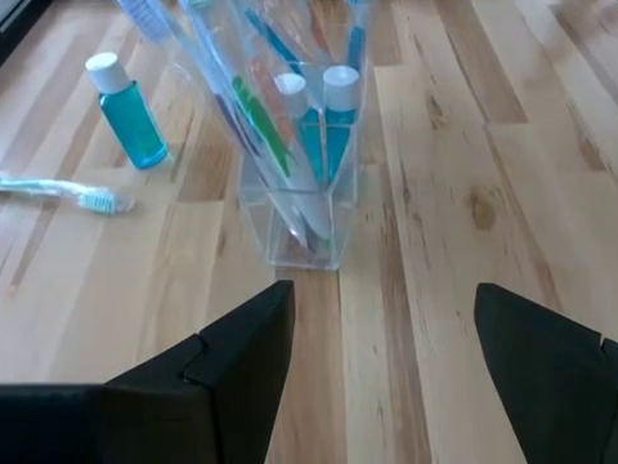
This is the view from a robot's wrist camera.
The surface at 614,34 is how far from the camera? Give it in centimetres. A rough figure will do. Approximately 43 cm.
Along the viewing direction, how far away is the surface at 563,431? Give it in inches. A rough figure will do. Maybe 3 in.
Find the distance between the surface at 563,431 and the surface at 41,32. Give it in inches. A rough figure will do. 26 in
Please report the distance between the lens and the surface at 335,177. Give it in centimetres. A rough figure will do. About 27 cm from the camera.
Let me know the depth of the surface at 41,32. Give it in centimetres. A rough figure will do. Roughly 54 cm.
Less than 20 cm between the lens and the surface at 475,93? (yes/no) no
